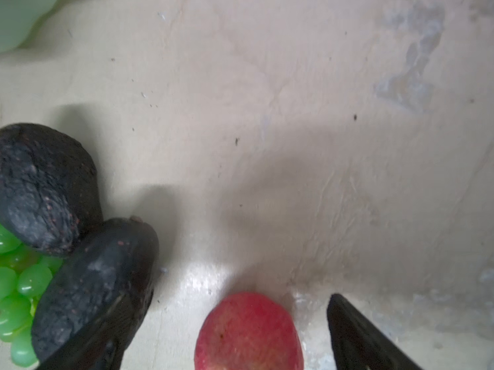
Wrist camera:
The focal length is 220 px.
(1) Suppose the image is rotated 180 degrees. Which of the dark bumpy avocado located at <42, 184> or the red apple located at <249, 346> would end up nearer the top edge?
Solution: The red apple
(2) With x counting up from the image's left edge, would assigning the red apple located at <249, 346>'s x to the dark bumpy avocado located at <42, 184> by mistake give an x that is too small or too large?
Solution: Too large
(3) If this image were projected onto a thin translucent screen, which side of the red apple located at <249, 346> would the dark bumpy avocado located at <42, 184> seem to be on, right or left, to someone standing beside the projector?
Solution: Left
